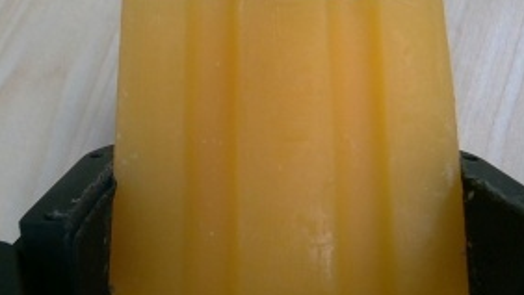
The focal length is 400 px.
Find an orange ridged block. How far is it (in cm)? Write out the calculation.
Location: (288, 260)
Edge pixels: (116, 172), (458, 172)
Apparent span = 458 - 116 = 342 px
True span ~ 6.7 cm
Depth = focal length * true span / apparent span = 400 * 6.7 / 342 = 7.8 cm
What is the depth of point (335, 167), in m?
0.08
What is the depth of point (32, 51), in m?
0.16
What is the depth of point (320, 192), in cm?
7.6
